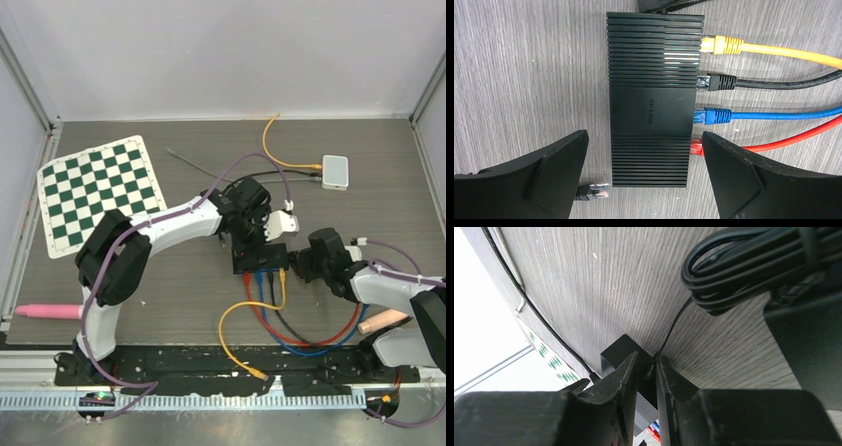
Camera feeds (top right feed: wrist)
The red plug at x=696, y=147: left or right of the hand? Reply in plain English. In this image, the red plug at x=696, y=147 sits on the gripper's right.
